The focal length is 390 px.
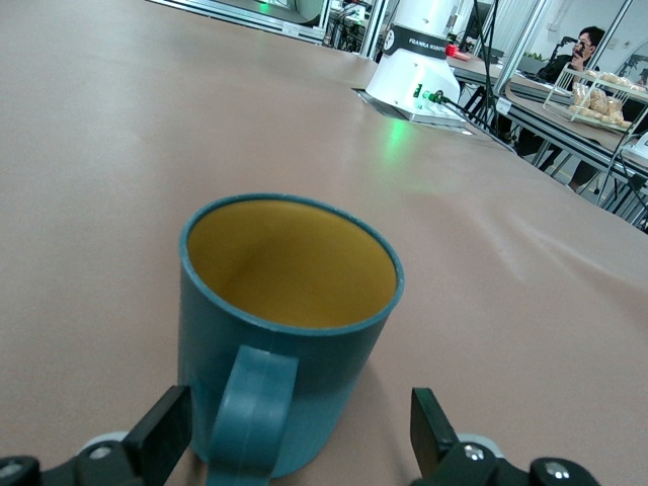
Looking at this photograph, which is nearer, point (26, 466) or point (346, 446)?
point (26, 466)

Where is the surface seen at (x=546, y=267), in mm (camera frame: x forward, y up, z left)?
(392, -20, -220)

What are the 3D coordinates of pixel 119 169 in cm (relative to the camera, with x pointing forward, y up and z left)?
(34.2, 6.8, 18.2)

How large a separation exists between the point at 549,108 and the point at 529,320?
5.459 feet

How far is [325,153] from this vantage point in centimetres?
50.3

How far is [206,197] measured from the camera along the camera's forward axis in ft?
1.11

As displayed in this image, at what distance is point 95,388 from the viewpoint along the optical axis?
0.583 ft

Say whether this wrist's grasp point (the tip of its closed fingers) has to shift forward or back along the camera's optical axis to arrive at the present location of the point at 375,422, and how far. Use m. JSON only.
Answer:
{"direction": "forward", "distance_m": 0.035}

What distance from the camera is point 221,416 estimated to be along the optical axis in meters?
0.10

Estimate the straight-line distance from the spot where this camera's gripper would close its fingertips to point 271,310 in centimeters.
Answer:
4.6

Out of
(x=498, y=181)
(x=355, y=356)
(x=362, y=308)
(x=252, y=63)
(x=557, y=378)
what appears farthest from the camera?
(x=252, y=63)

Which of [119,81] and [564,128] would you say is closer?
[119,81]

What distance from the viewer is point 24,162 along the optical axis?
314 millimetres

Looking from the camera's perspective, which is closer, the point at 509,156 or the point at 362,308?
the point at 362,308

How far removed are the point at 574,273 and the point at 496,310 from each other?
0.489 ft

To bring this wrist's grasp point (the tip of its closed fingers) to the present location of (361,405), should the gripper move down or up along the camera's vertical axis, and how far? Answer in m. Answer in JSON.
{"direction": "down", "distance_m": 0.021}

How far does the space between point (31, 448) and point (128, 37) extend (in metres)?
0.83

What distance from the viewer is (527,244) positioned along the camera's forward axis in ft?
1.40

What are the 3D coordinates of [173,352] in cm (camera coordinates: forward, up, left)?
(20.4, -5.5, 8.0)

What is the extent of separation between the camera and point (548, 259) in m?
0.41

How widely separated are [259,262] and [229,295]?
2.0 cm

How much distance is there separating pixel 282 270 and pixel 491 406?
14.8cm

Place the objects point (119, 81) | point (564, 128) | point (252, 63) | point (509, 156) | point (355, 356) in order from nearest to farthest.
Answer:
point (355, 356) → point (119, 81) → point (509, 156) → point (252, 63) → point (564, 128)

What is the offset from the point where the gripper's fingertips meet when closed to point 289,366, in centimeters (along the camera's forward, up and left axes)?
(-4.9, 2.7, 0.1)

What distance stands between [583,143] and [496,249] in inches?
46.66

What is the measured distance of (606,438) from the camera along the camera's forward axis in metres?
0.23

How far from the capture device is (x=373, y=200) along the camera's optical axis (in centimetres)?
42.1
